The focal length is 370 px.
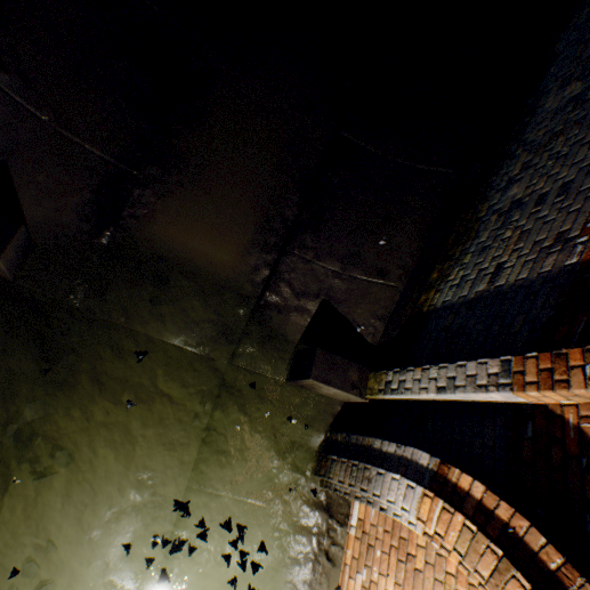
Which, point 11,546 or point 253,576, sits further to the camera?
point 253,576

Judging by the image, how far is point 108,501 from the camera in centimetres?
331

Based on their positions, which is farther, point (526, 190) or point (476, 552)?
point (526, 190)

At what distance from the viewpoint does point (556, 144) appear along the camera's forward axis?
330 centimetres

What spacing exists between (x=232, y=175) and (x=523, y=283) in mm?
2868

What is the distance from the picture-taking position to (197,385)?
155 inches

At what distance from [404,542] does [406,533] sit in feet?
0.24

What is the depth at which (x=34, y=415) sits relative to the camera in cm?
316

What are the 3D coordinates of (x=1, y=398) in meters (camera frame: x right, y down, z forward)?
(-2.50, 0.88, 3.00)

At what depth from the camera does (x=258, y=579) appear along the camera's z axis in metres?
3.53

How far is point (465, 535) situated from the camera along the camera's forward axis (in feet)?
7.58

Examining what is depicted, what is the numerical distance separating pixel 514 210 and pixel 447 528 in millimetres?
2672

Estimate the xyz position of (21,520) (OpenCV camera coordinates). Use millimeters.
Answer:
(-2297, 1879, 2989)

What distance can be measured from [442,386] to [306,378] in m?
1.25

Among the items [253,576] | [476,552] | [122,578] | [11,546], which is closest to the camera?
[476,552]

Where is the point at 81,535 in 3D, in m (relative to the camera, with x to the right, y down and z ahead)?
(-1.88, 2.10, 3.16)

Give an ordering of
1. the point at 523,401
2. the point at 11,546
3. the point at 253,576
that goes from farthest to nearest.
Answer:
the point at 253,576 → the point at 11,546 → the point at 523,401

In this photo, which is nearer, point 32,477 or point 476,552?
point 476,552

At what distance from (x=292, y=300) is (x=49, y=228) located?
2.49m

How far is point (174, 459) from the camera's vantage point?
3.66 meters

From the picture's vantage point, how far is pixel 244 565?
1304 millimetres

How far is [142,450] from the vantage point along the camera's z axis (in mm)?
3540

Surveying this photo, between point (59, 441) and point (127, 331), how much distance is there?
113cm
